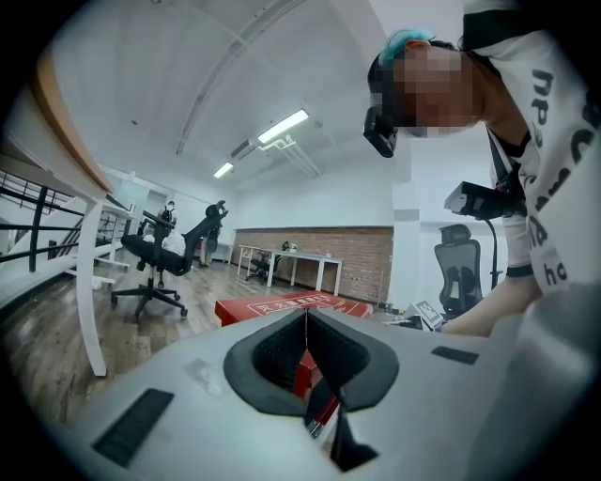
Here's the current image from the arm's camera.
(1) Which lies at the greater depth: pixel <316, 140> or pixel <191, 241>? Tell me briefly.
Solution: Pixel <316, 140> sits farther back.
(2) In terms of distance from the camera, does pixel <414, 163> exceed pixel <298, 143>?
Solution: no
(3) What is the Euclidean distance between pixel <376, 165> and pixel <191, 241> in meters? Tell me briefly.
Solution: ~3.27m
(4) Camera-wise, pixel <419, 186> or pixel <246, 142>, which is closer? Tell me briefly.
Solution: Pixel <419, 186>, it seems.
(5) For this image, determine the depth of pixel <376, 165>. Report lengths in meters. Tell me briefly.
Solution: It's roughly 2.56m from the lens.
